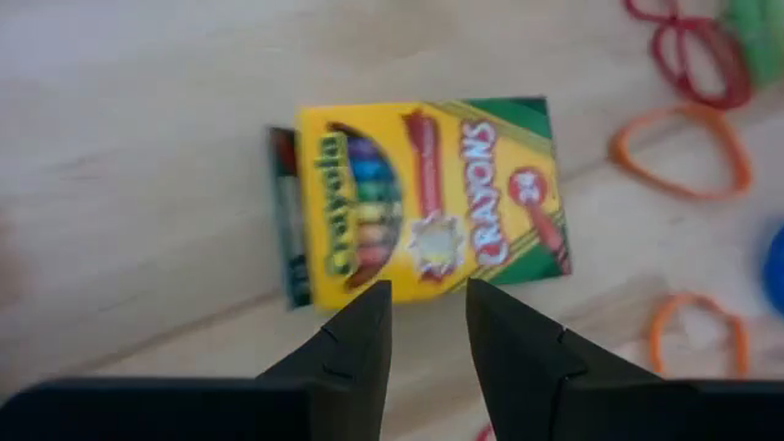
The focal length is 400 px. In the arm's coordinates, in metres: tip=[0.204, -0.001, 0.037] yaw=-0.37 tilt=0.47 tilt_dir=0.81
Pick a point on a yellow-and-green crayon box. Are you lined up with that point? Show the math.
Yellow-and-green crayon box: pixel (417, 201)
Spot straight below the gripper: (409, 286)
Offset right in the image ≈ 0.003 m
Offset up in the image ≈ 0.030 m
Image right, in the arm's axes = (cos(yaw), sin(yaw)) = (cos(-0.37), sin(-0.37)) = (0.932, -0.362)
Image up, in the arm's axes = (-sin(yaw), cos(yaw)) = (0.362, 0.932)
Move = offset right × image right + offset up × image up = 0.003 × (0.932, -0.362) + 0.030 × (0.362, 0.932) = (0.014, 0.027) m
New position = tip + move = (0.204, -0.001) + (0.014, 0.027) = (0.218, 0.026) m
Length of the move = √(0.014² + 0.027²) = 0.030 m
Lined up (within 0.02 m)? 0.030 ≥ 0.02, so no
